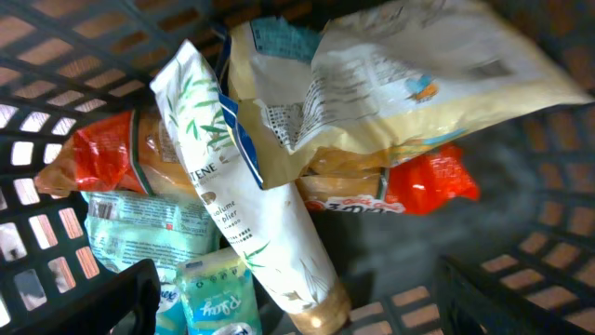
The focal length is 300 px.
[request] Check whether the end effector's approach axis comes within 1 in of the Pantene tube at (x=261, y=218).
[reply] No.
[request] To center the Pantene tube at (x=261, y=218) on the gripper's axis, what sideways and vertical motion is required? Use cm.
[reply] left 2.4, down 4.5
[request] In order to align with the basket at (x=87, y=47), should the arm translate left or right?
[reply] left
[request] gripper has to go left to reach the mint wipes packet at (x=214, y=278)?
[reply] Yes.
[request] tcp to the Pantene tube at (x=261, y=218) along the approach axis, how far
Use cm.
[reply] 9.4
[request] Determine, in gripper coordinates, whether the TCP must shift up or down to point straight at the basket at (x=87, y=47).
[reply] up
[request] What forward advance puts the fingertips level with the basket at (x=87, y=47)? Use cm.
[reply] 12.0
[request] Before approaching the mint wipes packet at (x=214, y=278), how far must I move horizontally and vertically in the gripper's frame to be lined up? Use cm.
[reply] left 6.1, down 9.6
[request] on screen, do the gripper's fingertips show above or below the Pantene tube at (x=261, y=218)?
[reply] Below.
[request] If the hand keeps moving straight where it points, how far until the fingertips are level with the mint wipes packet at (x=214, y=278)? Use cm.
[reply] 9.0
